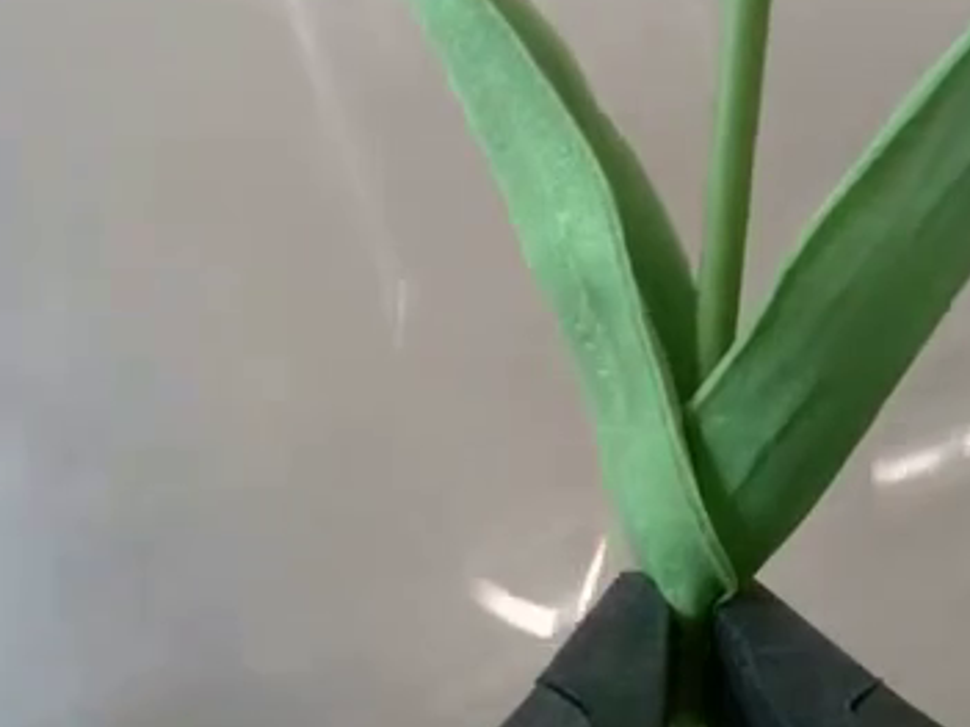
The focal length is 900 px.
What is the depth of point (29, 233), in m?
0.18
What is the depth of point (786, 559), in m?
0.25
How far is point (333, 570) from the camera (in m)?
0.19
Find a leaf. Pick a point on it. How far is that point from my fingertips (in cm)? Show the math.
Where the fingertips would meet: pixel (685, 620), depth ≈ 11.0 cm
Leaf: pixel (606, 261), depth ≈ 10.1 cm
Forward = object depth - fingertip depth = 10.1 - 11.0 = -0.9 cm
Right of the fingertips ≈ -1.0 cm
Down from the fingertips ≈ -4.2 cm
Straight-line distance = √(forward² + right² + down²) = √((-0.9)² + (-1.0)² + (-4.2)²) = 4.4 cm
